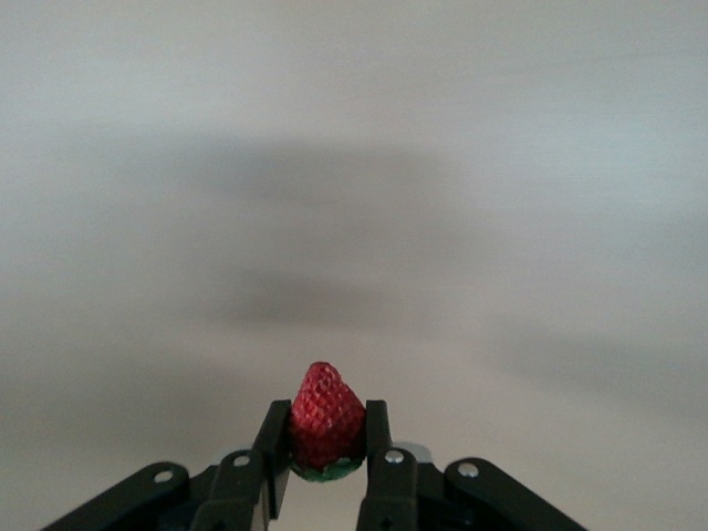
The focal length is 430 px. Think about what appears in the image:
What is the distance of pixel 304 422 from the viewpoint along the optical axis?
0.141 meters

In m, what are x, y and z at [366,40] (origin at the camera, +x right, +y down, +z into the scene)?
(0.006, -0.133, 0.250)

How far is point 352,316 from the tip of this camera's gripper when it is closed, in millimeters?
132

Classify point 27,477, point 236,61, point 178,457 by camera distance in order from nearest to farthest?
point 236,61, point 178,457, point 27,477

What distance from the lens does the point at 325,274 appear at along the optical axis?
29.0cm

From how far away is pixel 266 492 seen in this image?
116 millimetres

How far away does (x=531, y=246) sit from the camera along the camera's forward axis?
0.854 feet

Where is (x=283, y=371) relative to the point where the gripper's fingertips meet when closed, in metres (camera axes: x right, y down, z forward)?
(-0.042, 0.016, 0.148)

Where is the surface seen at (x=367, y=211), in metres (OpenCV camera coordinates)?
(0.007, -0.035, 0.274)

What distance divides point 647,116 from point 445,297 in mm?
151

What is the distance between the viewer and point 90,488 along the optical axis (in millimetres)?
369

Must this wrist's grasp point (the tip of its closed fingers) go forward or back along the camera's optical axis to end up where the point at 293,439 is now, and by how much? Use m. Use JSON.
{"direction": "back", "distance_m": 0.022}

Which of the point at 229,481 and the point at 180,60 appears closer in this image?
the point at 229,481

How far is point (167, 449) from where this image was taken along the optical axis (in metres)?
0.348

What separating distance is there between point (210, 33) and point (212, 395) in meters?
0.254

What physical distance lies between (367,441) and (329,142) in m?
0.192

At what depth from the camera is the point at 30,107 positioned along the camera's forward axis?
30.0cm

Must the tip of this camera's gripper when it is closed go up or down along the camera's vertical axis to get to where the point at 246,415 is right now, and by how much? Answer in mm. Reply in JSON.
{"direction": "down", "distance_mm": 54}

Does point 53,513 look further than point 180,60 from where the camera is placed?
Yes

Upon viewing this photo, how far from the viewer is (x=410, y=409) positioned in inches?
11.80

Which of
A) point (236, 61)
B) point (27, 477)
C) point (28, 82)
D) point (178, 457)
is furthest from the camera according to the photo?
point (27, 477)

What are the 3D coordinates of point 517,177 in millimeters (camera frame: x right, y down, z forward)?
(95, -53, 253)

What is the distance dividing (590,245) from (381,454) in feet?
0.656

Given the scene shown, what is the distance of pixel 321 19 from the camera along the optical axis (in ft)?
0.824

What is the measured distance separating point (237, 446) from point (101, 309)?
15.1 cm

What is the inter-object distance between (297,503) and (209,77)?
0.314 metres
